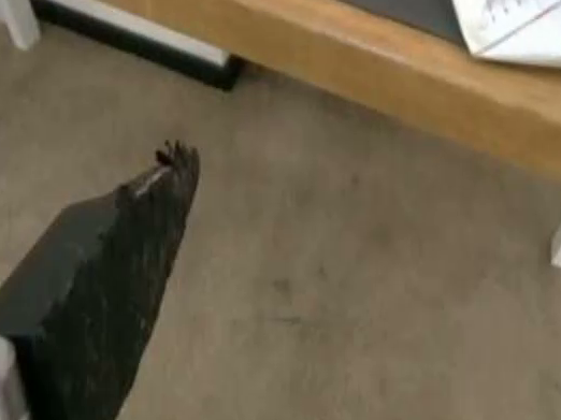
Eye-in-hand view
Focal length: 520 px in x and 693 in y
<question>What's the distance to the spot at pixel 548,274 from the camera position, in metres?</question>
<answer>1.072 metres</answer>
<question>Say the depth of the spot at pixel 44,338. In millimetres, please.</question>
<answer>79 millimetres</answer>
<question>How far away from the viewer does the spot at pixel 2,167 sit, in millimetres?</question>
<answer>1167 millimetres</answer>
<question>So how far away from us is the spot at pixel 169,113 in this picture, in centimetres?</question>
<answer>124.7 centimetres</answer>
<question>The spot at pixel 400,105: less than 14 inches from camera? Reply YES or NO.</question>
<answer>YES</answer>
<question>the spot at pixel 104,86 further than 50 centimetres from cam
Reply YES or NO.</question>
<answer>YES</answer>
